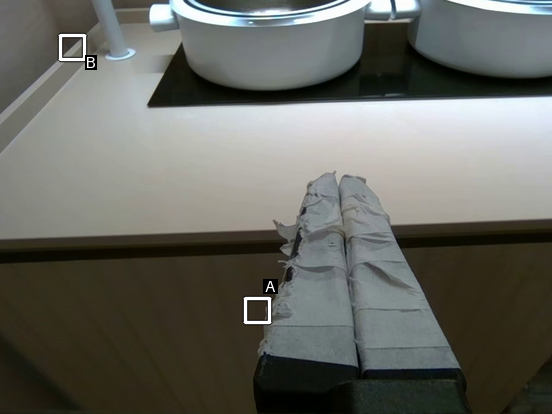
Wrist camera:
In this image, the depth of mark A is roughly 505 mm.
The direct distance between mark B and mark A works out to 618 mm.
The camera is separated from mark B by 769 mm.
